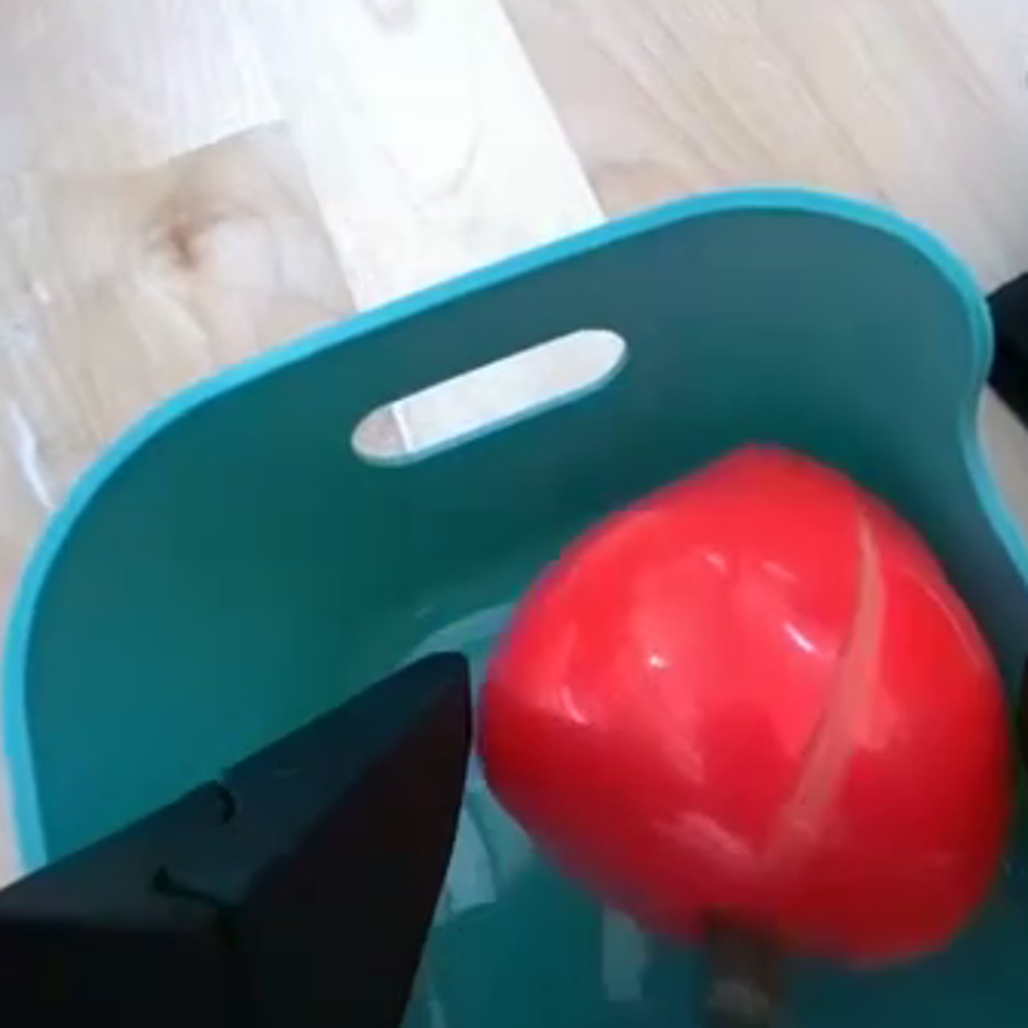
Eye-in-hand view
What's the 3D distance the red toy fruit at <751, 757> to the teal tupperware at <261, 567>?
0.063 m
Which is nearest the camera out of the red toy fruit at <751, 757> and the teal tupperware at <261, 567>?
The red toy fruit
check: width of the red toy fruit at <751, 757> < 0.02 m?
No
